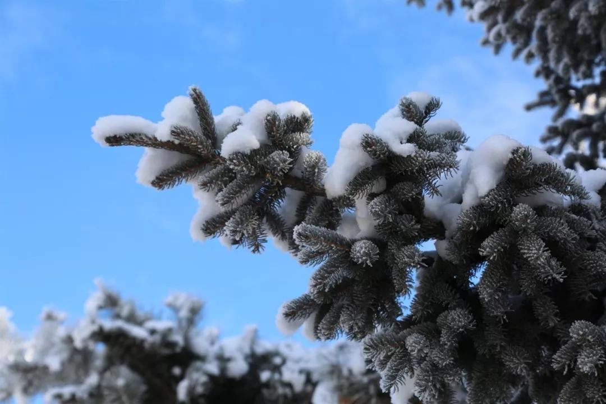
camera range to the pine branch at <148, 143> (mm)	938
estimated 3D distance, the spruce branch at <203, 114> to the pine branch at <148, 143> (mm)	71
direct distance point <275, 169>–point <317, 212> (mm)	96
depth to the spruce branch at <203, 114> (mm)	959
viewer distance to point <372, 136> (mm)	909
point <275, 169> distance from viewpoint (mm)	938
